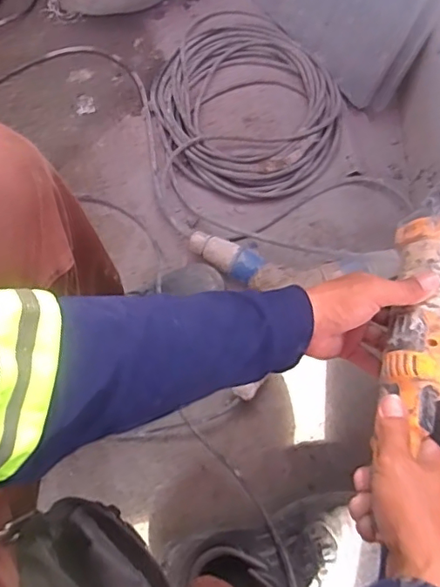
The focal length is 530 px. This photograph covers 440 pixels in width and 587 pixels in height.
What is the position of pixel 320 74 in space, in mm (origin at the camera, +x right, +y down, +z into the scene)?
(189, -413, 961)

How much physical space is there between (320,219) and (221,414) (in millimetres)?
356

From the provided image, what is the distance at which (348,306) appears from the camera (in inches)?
19.56

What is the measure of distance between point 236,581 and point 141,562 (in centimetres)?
19.2

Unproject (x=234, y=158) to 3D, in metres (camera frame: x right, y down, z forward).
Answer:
(0.026, -0.241, 0.918)

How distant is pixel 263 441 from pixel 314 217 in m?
0.36

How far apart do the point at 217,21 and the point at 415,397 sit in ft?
2.84

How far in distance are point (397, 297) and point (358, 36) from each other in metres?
0.60

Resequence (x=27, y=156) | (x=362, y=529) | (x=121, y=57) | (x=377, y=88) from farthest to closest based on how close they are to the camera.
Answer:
(x=121, y=57)
(x=377, y=88)
(x=362, y=529)
(x=27, y=156)

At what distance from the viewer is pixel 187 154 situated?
0.90m

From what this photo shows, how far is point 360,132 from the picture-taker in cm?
93.3

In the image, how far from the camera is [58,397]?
360 mm

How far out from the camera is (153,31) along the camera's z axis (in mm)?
1029

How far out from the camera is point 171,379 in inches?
16.36

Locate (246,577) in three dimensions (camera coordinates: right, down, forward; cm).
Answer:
(2.5, 28.7, 60.5)

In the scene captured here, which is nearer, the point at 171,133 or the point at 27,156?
the point at 27,156

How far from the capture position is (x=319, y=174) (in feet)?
2.99

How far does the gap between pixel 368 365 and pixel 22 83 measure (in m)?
0.84

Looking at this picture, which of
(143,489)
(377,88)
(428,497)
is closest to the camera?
(428,497)

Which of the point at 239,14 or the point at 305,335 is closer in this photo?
the point at 305,335

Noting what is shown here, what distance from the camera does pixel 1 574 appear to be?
38.7 cm

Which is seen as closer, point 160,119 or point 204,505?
point 204,505

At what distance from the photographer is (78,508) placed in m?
0.44
